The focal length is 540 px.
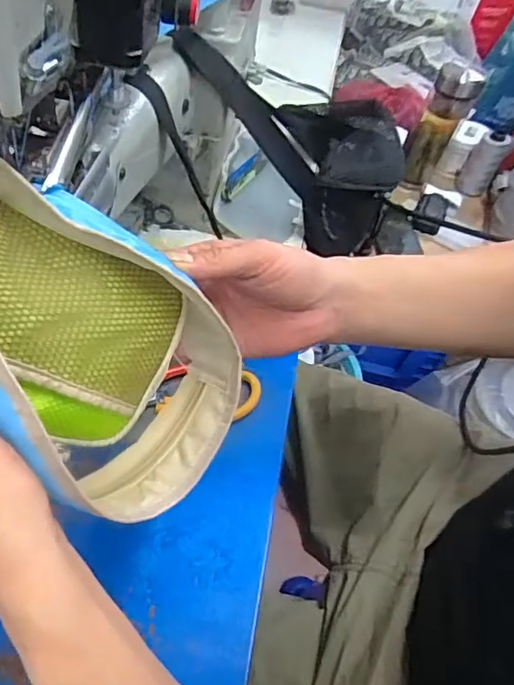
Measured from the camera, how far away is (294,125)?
26.78 inches

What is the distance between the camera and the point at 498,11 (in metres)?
1.249

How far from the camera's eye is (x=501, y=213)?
114.5cm

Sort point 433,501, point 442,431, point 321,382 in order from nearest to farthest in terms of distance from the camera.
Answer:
point 433,501
point 442,431
point 321,382

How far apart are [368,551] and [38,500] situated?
1.287 feet

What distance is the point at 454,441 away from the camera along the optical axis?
23.40 inches

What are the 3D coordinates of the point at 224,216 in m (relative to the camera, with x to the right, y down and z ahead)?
(-0.043, -0.129, 0.584)

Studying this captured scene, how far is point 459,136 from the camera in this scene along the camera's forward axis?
116.9cm

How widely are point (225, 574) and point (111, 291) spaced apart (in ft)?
0.874

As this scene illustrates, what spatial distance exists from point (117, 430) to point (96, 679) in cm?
13.9

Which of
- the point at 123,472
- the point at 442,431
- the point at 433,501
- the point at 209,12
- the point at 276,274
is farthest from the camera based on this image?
the point at 442,431

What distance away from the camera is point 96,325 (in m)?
0.289

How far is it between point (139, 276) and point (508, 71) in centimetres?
110.1

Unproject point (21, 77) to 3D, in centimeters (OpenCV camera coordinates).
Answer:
(-10.4, -11.4, 22.4)

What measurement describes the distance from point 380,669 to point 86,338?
35.0 cm

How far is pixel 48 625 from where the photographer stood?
210 millimetres

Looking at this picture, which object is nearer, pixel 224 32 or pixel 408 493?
pixel 224 32

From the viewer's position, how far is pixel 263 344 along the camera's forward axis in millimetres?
399

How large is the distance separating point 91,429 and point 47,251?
0.108m

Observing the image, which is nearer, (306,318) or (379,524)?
(306,318)

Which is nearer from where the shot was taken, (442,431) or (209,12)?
(209,12)

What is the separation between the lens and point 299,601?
1.769ft

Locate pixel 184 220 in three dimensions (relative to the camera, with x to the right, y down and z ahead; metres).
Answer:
(-0.084, -0.125, 0.576)
